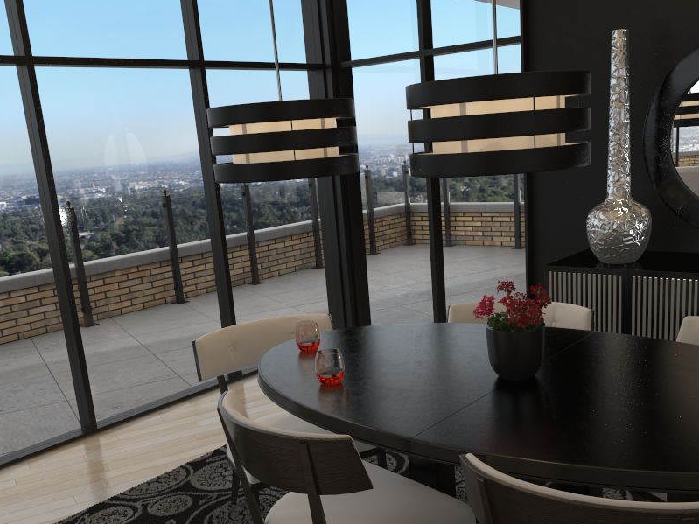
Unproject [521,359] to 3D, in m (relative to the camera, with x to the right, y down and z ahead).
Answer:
(0.53, 0.30, 2.34)

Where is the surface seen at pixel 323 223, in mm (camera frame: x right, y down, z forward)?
(-195, -283, 5838)

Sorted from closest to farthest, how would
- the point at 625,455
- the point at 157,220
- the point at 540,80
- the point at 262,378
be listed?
the point at 625,455 → the point at 540,80 → the point at 262,378 → the point at 157,220

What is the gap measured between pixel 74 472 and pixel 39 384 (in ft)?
1.94

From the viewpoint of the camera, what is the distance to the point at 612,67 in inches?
161

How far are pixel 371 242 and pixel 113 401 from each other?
7.38 feet

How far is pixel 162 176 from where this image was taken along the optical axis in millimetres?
4760

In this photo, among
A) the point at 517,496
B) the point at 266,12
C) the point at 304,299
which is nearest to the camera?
the point at 517,496

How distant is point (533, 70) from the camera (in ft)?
15.8

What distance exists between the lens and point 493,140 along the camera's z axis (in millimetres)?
2165

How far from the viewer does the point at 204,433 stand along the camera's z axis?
4272 mm

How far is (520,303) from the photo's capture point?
2349mm

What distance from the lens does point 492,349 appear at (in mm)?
2388

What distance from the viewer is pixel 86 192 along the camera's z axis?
4.39m

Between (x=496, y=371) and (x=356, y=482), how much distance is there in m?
0.65

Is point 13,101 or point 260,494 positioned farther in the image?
point 13,101

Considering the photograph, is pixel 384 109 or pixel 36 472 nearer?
pixel 36 472

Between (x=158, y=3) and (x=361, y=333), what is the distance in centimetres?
266

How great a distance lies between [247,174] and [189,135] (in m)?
2.33

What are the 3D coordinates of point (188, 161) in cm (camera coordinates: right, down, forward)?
(-99, -62, 490)

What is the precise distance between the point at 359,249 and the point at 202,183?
4.73 feet

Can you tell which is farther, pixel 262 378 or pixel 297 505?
pixel 262 378

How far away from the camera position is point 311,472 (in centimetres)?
200
